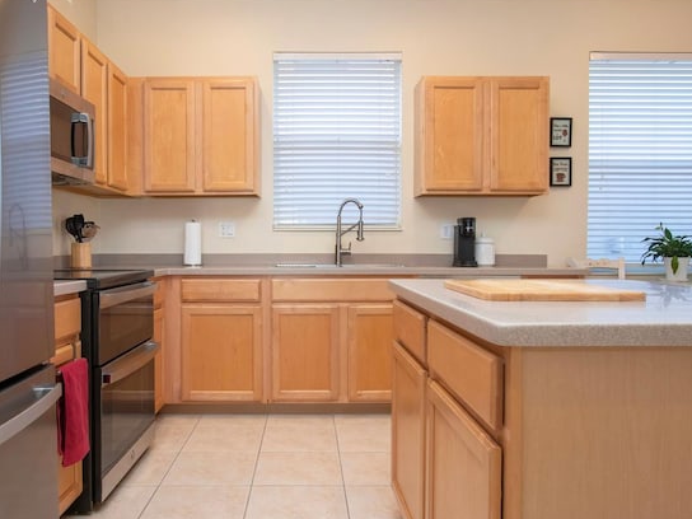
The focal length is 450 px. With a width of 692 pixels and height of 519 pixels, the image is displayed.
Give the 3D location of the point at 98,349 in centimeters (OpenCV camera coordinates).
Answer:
(-98, 35, 174)

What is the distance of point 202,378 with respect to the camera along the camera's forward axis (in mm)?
2769

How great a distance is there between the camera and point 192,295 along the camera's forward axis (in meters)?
2.76

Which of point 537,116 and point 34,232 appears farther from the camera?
point 537,116

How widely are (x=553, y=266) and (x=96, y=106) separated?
3.23 metres

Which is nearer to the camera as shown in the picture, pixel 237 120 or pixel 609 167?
pixel 237 120

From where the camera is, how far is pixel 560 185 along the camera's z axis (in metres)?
3.43

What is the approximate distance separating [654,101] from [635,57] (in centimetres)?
36

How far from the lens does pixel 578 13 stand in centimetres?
341

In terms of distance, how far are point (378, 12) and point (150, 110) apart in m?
1.76

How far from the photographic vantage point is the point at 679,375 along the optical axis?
0.79 meters

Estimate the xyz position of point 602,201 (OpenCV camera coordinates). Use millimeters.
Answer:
(1945, -440, 3563)

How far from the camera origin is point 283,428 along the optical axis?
264 centimetres

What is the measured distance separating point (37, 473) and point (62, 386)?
0.40 metres

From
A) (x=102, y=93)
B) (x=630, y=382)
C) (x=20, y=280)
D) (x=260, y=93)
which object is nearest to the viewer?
(x=630, y=382)

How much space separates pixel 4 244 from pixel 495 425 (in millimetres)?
1055

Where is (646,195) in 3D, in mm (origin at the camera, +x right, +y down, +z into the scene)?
(2282, -488, 3578)

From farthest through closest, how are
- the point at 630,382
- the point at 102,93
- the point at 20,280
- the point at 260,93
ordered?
the point at 260,93
the point at 102,93
the point at 20,280
the point at 630,382

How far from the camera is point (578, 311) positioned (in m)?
0.92

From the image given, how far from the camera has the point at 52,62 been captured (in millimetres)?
2078

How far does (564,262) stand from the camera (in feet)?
11.4

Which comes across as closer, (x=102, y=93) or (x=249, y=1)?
(x=102, y=93)

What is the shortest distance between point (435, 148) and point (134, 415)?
7.83ft
